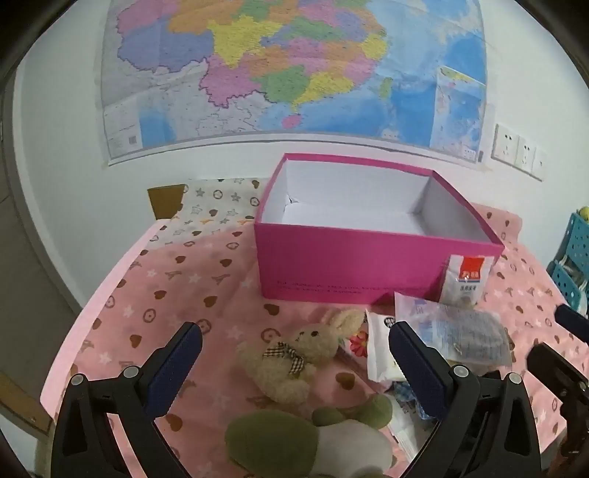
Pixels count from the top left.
Behind point 472,211, at a greater camera distance, sits point 231,149, by 15.2 cm.
Of point 418,431 and point 138,103, the one with the larger depth is point 138,103.
Measured in 3D, the distance from point 472,211 to point 231,149 is 44.5 cm.
By my estimate, point 345,269 is 23.0 cm from the camera.
Point 168,261 has a depth from the camera of 32.6 cm.
Point 218,257 has a depth from the camera of 33.9 cm.
Going straight from point 345,269 to point 138,103 covers 51.0 cm.
